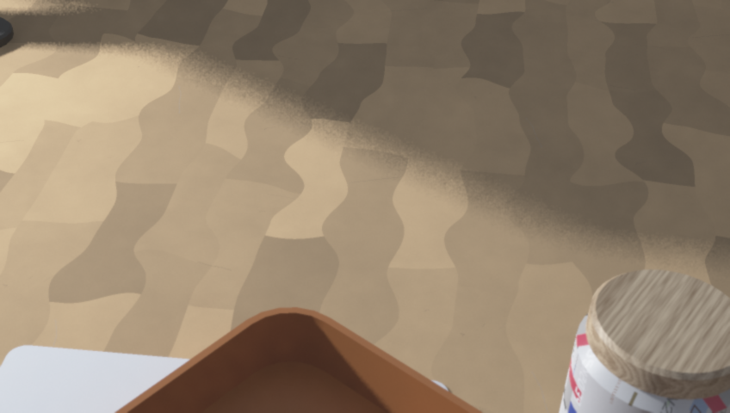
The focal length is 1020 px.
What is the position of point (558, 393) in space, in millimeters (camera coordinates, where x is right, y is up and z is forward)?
(104, -100, 549)

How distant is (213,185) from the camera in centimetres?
69.0

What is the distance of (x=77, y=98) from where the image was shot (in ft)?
2.537

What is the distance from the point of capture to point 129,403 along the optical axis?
0.479 m

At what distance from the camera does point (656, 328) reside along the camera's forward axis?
1.394ft

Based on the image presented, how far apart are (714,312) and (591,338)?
0.054 meters

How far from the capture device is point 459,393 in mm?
546

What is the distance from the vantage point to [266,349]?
0.544m

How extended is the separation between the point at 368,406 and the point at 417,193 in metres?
0.200

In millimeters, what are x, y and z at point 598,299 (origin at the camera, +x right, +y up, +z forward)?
(100, -40, 438)

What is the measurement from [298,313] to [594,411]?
168 mm

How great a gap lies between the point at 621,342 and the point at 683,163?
351mm

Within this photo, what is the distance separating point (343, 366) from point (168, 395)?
0.094m

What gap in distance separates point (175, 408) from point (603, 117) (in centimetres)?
42.5

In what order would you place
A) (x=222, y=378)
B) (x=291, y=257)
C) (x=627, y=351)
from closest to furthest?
(x=627, y=351)
(x=222, y=378)
(x=291, y=257)

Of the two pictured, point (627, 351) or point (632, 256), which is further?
point (632, 256)

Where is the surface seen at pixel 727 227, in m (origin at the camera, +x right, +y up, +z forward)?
(0.239, -0.014, 0.674)

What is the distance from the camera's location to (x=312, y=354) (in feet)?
1.797

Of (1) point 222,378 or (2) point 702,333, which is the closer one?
(2) point 702,333

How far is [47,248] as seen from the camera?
630 mm

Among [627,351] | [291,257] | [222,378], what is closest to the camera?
[627,351]

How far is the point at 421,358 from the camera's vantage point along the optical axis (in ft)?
1.857
